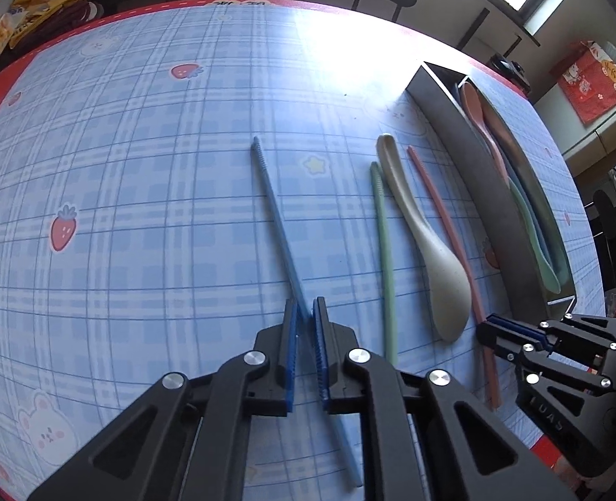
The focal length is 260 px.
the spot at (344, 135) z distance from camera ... 17.9 cm.
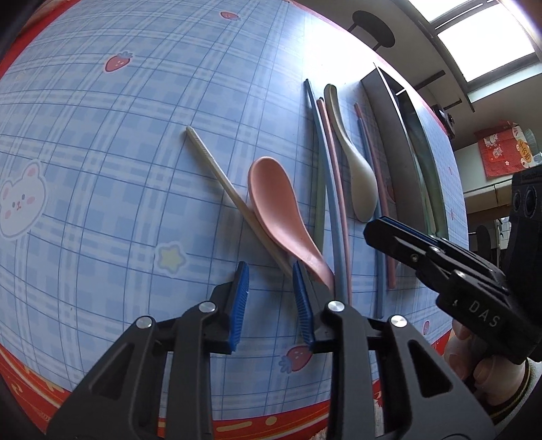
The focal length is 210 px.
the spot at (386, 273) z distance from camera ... 19.3 cm.
